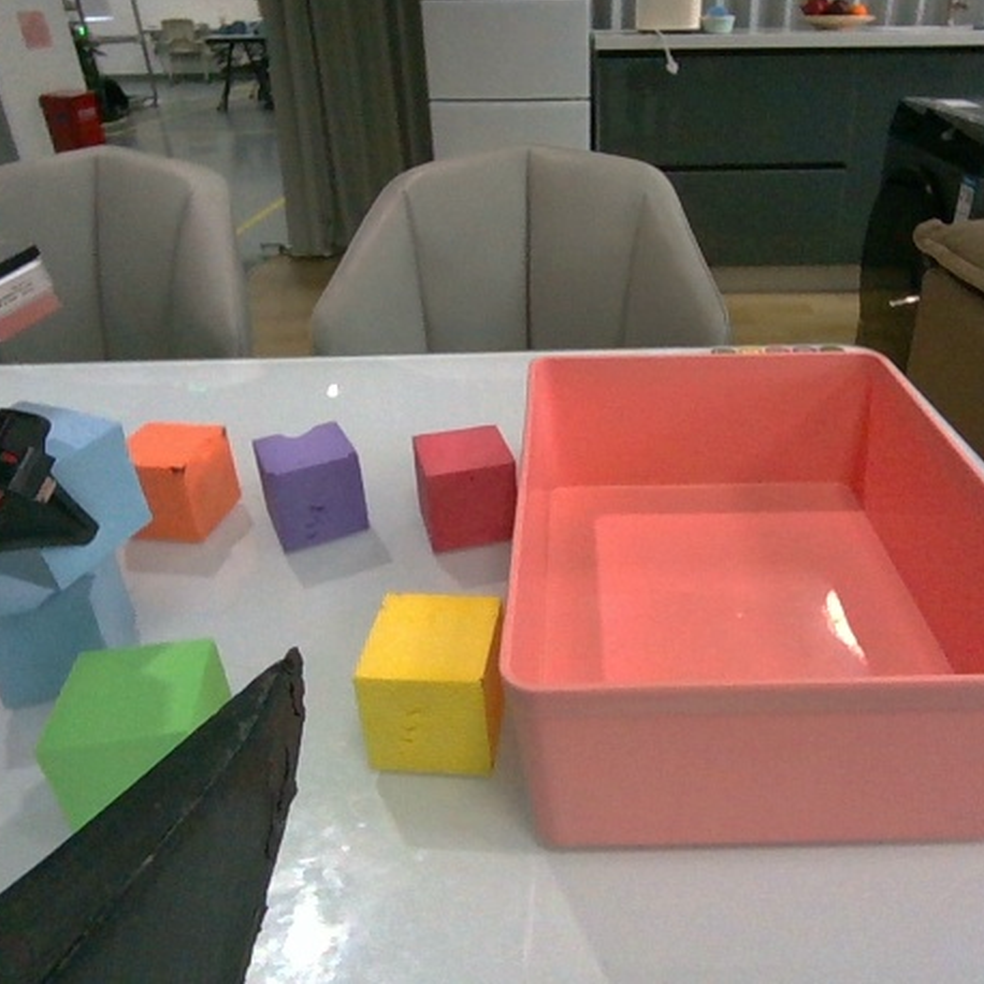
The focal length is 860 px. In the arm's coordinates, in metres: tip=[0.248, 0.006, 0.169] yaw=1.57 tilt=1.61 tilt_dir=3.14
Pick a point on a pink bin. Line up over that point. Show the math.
Pink bin: pixel (768, 757)
Where the gripper would land: below the picture
Error right in the picture ≈ 0.071 m
Error up in the picture ≈ 0.168 m
Picture right, in the arm's axes = (cos(yaw), sin(yaw)) = (cos(1.57), sin(1.57)) = (0.001, 1.000)
Picture up, in the arm's axes = (-sin(yaw), cos(yaw)) = (-1.000, 0.001)
Move = error right × picture right + error up × picture up = 0.071 × (0.001, 1.000) + 0.168 × (-1.000, 0.001) = (-0.168, 0.071) m
New position = tip + move = (0.248, 0.006) + (-0.168, 0.071) = (0.080, 0.077) m
Distance to move = √((-0.168)² + 0.071²) = 0.182 m
Already lined up (within 0.02 m)? 0.182 ≥ 0.02, so no
